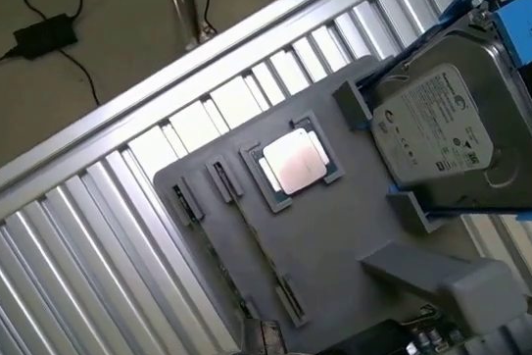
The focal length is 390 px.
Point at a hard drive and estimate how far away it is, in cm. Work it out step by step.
Position in the image: (457, 126)
Opposite edges: (416, 51), (522, 208)
Size in pixels = sqrt((522 - 416)^2 + (208 - 51)^2) = 189 px
Physical size: about 10.1 cm
Depth = focal length * physical size / size in pixels = 390 * 10.1 / 189 = 20.8 cm
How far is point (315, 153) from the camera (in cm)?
29.9
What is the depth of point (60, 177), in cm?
32.1
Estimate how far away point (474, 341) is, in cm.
32.9
